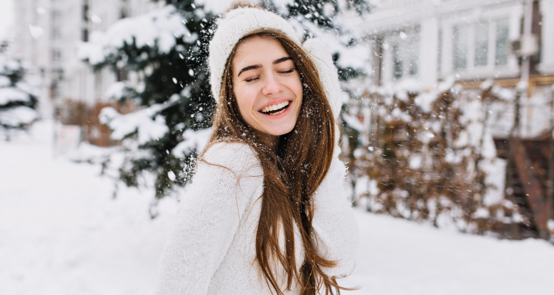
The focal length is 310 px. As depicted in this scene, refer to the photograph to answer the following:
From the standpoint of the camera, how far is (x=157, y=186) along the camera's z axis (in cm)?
303

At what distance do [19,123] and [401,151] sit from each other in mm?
19457

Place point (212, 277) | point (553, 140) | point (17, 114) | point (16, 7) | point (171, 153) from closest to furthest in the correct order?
point (212, 277)
point (171, 153)
point (553, 140)
point (17, 114)
point (16, 7)

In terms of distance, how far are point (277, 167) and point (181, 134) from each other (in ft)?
7.07

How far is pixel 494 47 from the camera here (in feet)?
34.6

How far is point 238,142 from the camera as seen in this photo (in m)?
1.08

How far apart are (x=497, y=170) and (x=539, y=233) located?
0.99 metres

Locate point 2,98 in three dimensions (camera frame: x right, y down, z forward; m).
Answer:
(-13.72, -2.45, 15.55)

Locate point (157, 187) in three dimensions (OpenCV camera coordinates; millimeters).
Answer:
(-1172, 394, 3041)

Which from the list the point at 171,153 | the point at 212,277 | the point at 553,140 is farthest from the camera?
the point at 553,140

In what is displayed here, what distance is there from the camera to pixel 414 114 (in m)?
4.50

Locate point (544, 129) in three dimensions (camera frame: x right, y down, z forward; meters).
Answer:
(3.74, -0.25, 4.35)

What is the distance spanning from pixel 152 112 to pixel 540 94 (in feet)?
15.6

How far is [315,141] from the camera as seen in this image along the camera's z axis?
3.94 ft

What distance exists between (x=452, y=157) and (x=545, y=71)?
7.67 meters

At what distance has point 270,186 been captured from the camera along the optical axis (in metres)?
1.06

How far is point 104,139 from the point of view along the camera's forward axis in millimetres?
12938

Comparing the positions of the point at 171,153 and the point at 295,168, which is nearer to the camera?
the point at 295,168

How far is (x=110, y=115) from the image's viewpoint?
136 inches

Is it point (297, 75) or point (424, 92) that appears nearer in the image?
point (297, 75)

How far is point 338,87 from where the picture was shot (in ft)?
4.17

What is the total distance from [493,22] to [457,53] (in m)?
1.50

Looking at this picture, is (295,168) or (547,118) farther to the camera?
(547,118)
